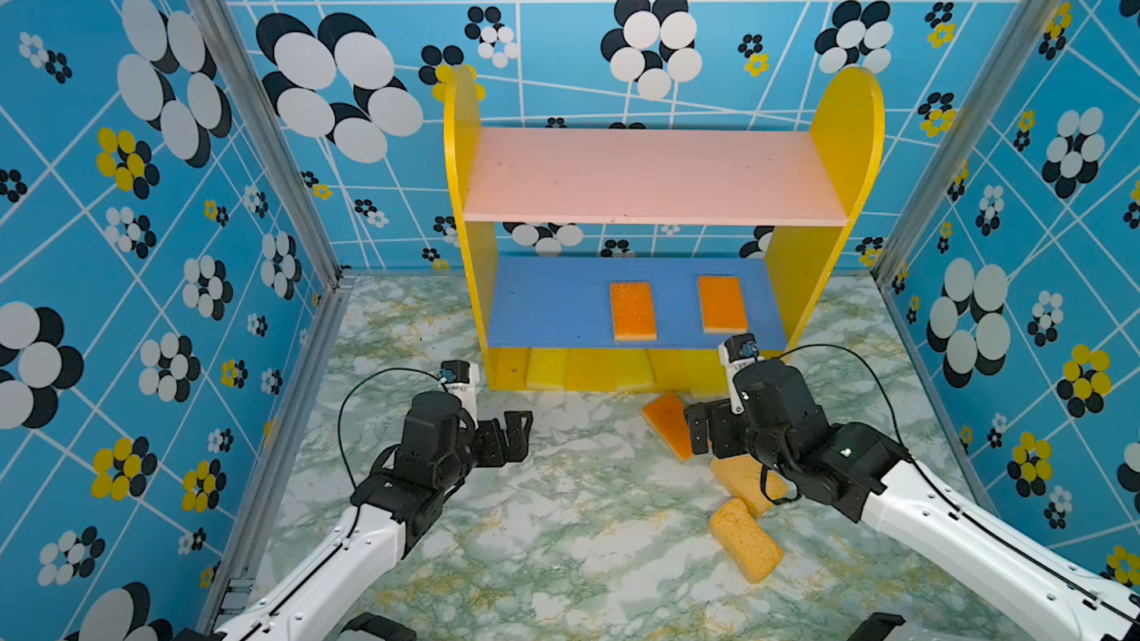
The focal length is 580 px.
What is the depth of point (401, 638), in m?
0.661
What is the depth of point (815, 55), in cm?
91.7
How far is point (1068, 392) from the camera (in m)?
0.810
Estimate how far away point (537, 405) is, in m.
1.031
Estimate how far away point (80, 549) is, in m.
0.648
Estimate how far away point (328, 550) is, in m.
0.527
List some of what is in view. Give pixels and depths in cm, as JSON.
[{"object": "yellow sponge", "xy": [547, 369], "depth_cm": 105.4}]
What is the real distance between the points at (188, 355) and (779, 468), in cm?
80.8
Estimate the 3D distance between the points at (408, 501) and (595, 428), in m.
0.447
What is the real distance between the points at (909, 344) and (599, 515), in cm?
73.4
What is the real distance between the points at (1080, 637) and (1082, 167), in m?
0.671
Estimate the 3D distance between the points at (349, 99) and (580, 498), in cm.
76.4
